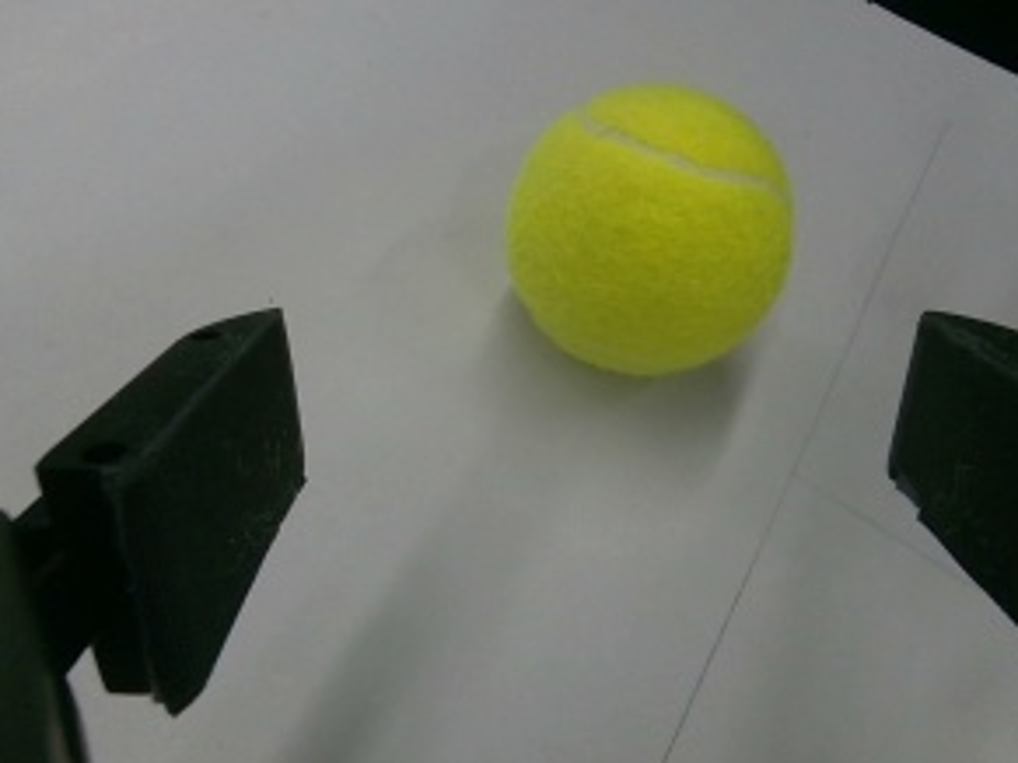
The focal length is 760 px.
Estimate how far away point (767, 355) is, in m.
0.216
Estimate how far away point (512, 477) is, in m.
0.178
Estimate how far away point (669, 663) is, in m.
0.163
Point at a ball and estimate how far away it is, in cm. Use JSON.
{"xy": [648, 229], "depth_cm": 15.0}
